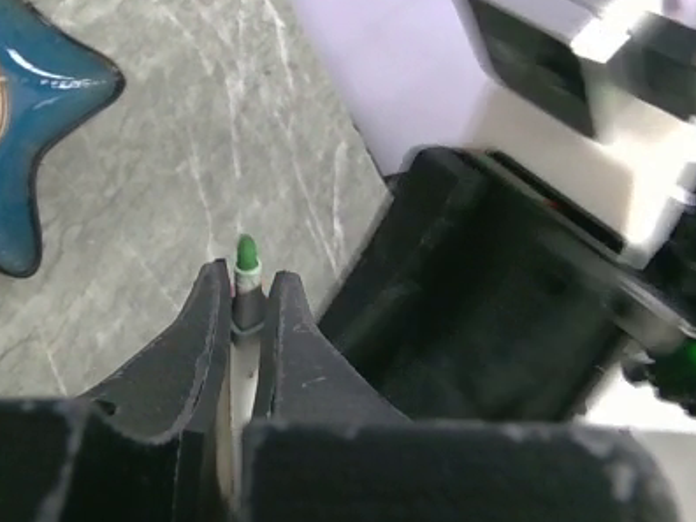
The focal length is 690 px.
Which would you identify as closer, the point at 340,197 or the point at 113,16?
the point at 113,16

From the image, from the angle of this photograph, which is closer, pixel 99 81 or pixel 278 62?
pixel 99 81

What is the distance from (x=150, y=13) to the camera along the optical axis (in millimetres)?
475

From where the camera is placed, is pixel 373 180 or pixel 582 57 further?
pixel 373 180

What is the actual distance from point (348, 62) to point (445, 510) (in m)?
0.709

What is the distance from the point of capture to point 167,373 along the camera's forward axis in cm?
8.9

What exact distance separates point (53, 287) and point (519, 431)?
38.2 cm

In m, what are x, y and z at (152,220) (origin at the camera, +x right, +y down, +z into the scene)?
(-0.129, -0.027, 0.444)

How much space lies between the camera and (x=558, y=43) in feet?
0.499

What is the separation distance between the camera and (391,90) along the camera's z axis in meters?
0.711

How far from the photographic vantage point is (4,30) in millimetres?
352

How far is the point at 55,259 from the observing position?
37.9cm

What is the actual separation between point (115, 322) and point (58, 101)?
13.4cm

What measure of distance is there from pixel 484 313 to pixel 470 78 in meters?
0.540

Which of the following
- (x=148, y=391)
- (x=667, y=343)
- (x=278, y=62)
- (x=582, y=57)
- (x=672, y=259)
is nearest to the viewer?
(x=148, y=391)

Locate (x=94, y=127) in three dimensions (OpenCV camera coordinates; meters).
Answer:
(-0.160, -0.084, 0.418)

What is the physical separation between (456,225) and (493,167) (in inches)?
0.77

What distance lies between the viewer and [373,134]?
0.750 m

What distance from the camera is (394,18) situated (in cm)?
66.2

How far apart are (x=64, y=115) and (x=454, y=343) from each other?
27.8 centimetres

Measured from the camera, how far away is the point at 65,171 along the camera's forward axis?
395mm

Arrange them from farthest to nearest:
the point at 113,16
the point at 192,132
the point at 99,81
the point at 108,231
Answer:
the point at 192,132 > the point at 113,16 > the point at 108,231 > the point at 99,81

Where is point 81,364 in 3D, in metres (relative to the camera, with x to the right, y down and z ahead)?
(-0.151, 0.059, 0.383)
